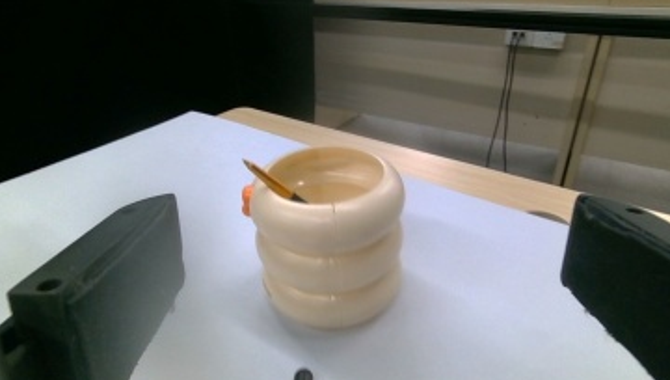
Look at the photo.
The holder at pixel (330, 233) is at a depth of 229 mm.
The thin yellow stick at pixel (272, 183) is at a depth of 250 mm.
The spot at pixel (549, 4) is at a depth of 1051 mm.
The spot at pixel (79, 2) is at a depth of 1076 mm.
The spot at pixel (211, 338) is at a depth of 276 mm.
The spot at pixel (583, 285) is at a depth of 78 mm.
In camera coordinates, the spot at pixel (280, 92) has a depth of 1510 mm.
